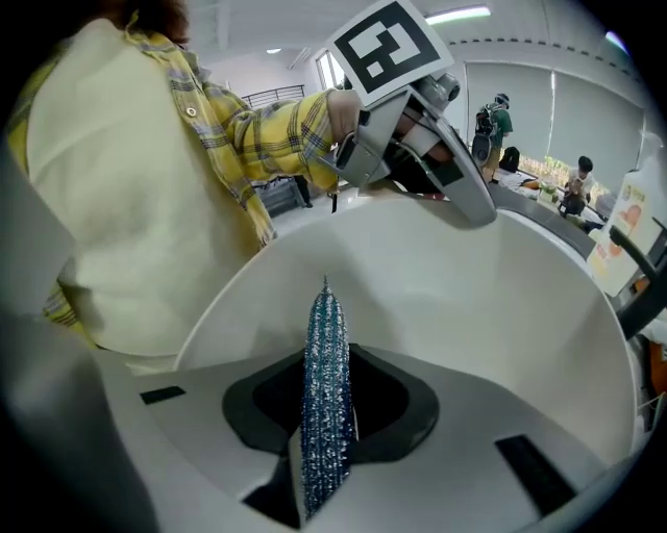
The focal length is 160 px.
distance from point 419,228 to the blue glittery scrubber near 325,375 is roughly 152 mm
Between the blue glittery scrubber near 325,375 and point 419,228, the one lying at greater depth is point 419,228.
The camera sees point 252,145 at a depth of 174 mm.
